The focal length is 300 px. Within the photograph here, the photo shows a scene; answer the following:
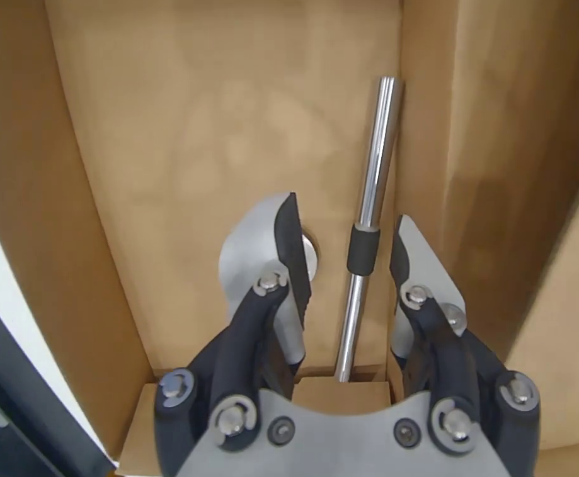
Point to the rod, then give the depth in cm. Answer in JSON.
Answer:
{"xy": [380, 153], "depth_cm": 17.3}

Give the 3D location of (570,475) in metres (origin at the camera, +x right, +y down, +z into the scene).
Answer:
(0.158, 0.138, 0.144)

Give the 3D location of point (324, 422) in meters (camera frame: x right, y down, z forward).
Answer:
(0.007, 0.039, 0.064)

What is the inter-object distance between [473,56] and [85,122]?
224 millimetres

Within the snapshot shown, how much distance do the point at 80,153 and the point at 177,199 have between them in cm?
6.6

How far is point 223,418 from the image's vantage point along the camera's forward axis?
6.5 cm

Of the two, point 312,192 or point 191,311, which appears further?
point 191,311

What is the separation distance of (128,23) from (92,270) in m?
0.16

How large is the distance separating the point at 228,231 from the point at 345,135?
107 millimetres

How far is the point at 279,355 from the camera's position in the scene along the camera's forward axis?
3.63 inches

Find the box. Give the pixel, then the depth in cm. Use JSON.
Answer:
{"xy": [6, 141], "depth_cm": 15.7}

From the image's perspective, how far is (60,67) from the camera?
184mm

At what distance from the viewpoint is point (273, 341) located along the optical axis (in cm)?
8.9

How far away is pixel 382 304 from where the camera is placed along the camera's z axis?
23.6 cm

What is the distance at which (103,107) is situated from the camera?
0.650ft

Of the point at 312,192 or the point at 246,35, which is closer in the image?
the point at 246,35

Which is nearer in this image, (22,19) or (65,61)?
(22,19)

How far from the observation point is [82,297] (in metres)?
0.21

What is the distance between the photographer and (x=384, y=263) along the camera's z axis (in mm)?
219
